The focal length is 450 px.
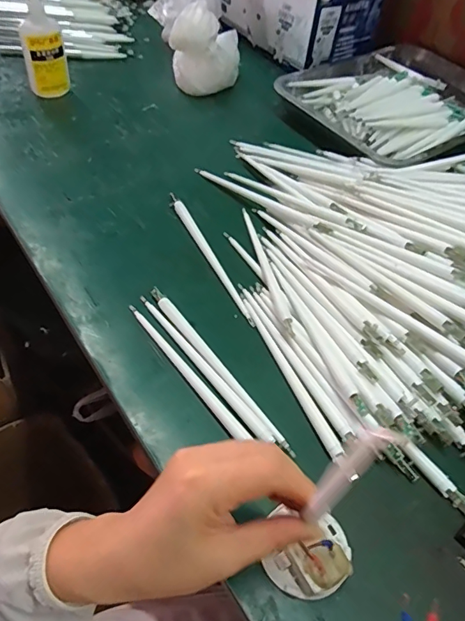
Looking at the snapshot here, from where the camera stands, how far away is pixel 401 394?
0.364 m

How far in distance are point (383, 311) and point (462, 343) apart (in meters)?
0.071

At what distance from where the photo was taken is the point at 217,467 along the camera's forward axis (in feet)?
0.759

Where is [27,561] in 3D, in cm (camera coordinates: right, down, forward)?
(-12.2, 15.0, 25.4)

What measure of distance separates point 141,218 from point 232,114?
0.290 meters

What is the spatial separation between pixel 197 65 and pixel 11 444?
2.178 ft

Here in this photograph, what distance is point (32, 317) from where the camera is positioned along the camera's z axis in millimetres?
1177

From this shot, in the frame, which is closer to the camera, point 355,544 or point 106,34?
point 355,544

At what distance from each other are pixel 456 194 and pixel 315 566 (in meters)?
0.407

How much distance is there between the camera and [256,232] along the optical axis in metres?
0.520

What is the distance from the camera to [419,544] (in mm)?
318

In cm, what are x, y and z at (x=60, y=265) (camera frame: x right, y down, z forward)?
(-17.5, -4.4, 46.2)

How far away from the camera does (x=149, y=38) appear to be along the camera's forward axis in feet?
2.772

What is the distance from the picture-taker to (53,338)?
47.99 inches

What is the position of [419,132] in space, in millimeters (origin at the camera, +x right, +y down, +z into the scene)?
(256, -240, 649)

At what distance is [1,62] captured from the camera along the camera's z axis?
2.408ft

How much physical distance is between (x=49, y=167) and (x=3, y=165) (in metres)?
0.052

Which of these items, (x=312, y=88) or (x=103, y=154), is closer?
(x=103, y=154)

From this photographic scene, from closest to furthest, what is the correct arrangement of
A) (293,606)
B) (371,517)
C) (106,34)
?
1. (293,606)
2. (371,517)
3. (106,34)

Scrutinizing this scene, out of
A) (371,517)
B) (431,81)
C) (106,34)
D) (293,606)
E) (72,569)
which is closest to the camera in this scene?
(72,569)

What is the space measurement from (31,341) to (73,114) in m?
0.706

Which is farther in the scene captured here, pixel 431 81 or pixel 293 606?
pixel 431 81

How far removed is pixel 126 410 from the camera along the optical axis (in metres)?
0.362
